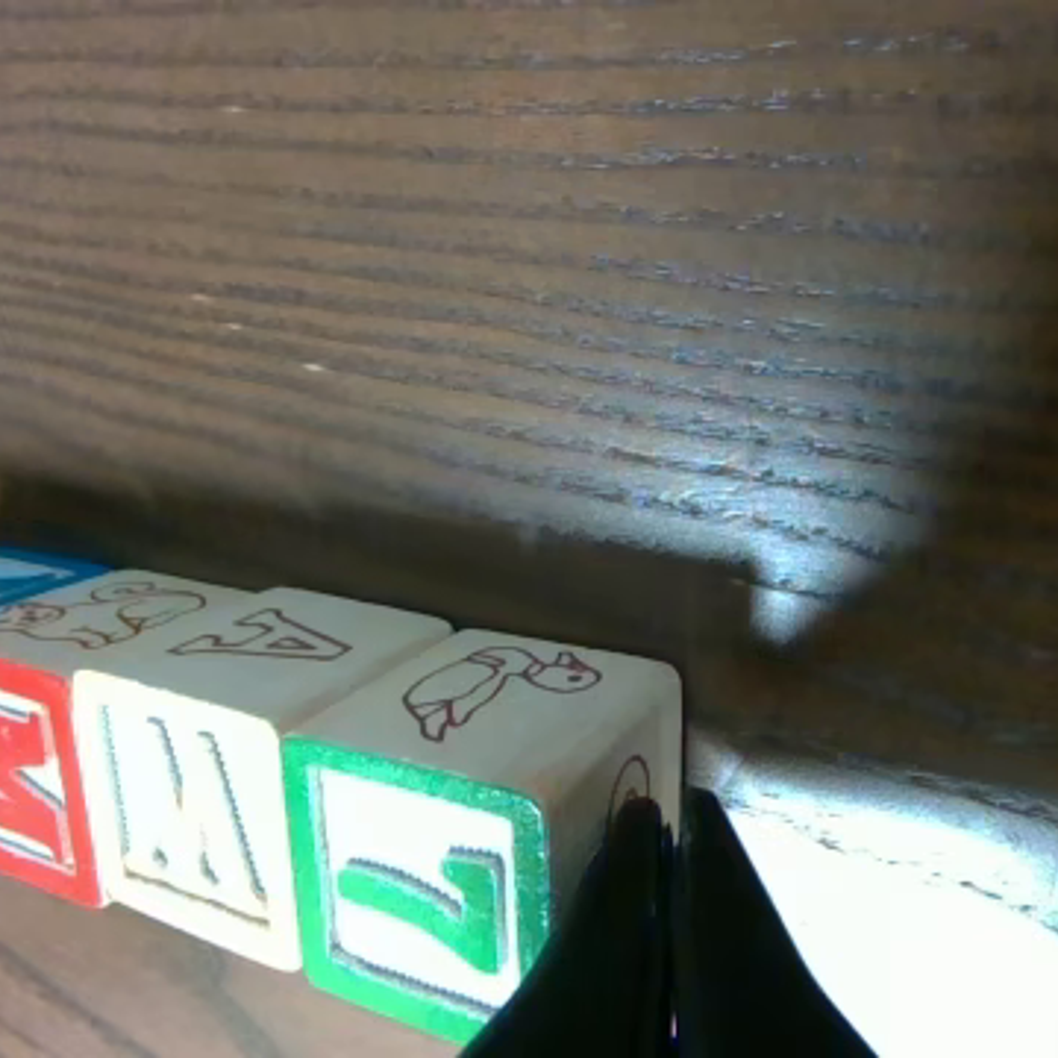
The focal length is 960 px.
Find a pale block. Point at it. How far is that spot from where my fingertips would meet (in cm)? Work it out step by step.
Where the fingertips would meet: pixel (644, 875), depth ≈ 9.5 cm
Pale block: pixel (189, 715), depth ≈ 9.6 cm
Ahead = object depth - fingertip depth = 9.6 - 9.5 = 0.1 cm
Right of the fingertips ≈ -4.6 cm
Down from the fingertips ≈ -1.6 cm
Straight-line distance = sqrt(ahead^2 + right^2 + down^2) = sqrt(0.1^2 + (-4.6)^2 + (-1.6)^2) = 4.9 cm
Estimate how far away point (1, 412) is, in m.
0.14
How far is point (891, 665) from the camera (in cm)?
9.7
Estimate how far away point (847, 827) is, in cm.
10.3
